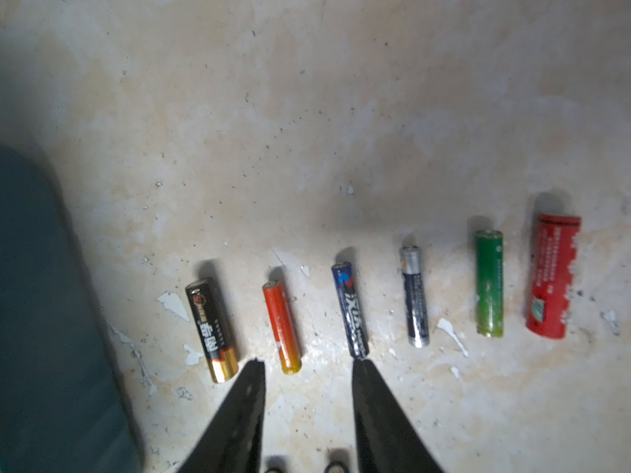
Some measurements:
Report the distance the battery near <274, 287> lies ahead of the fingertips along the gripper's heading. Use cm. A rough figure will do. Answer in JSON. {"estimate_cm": 5}
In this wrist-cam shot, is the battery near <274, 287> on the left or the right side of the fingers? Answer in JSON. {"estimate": "left"}
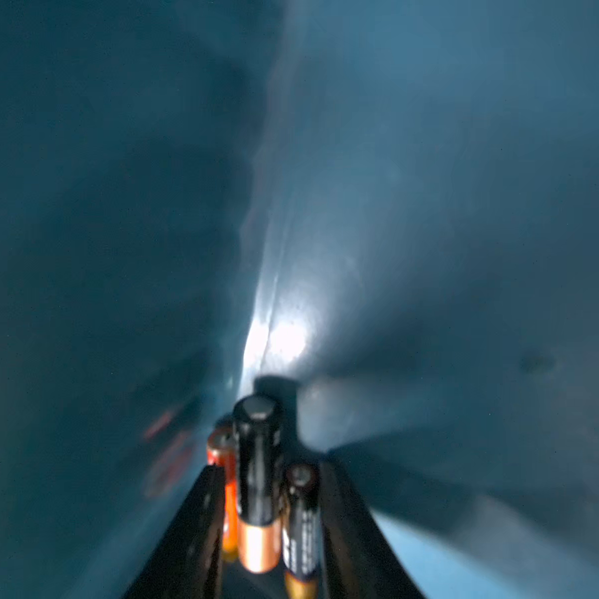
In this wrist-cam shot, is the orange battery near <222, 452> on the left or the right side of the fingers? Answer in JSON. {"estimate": "left"}
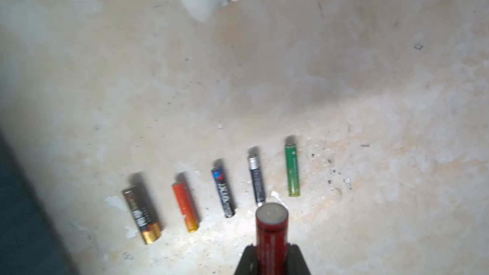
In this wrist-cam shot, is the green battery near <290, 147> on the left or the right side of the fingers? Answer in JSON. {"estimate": "right"}
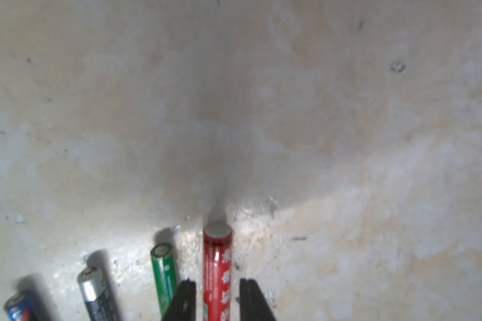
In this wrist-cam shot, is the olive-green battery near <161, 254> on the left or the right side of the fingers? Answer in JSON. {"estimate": "left"}
